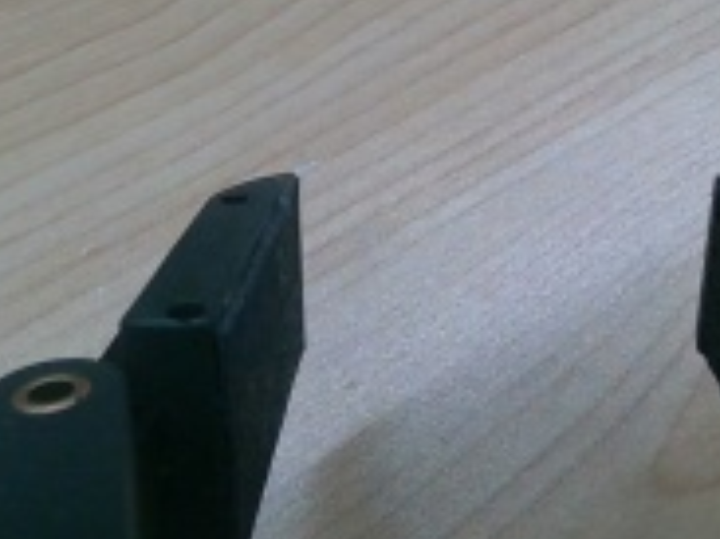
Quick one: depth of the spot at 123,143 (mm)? 158 mm
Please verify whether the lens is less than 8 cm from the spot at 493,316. no
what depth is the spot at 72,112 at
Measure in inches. 6.4 in
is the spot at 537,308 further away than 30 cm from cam no
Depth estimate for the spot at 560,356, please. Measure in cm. 12.9 cm
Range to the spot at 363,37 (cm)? 16.6 cm
